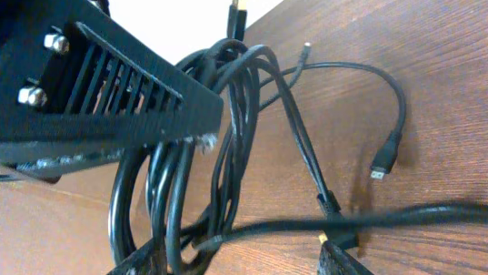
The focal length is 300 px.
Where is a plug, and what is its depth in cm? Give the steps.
Position in the image: (384, 159)
Opposite edges: (375, 178), (398, 132)
Size in the image = sqrt((398 - 375)**2 + (178 - 132)**2) = 51 px
Physical size ~ 4.5 cm
Distance from the camera = focal length * physical size / size in the image = 300 * 4.5 / 51 = 26.5 cm
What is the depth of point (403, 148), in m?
0.246
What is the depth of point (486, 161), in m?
0.194
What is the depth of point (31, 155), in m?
0.095
